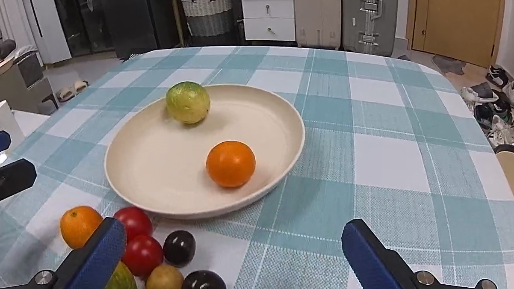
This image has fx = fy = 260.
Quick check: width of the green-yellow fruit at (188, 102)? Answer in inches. 2.0 inches.
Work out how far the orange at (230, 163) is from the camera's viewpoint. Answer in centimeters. 21.0 centimeters.
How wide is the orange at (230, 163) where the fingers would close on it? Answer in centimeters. 4.2 centimeters.
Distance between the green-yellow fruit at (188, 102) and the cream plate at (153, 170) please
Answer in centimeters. 8.4 centimeters.
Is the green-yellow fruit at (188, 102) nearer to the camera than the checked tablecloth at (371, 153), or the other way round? The checked tablecloth.
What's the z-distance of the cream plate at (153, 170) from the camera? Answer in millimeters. 255 millimeters.
